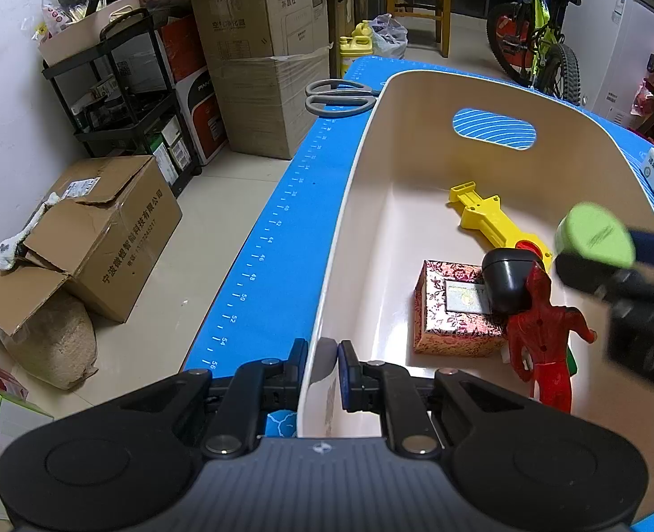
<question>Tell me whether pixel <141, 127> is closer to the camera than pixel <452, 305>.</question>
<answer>No</answer>
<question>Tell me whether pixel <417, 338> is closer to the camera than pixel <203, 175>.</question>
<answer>Yes</answer>
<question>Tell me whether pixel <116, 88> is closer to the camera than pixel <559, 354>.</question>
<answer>No</answer>
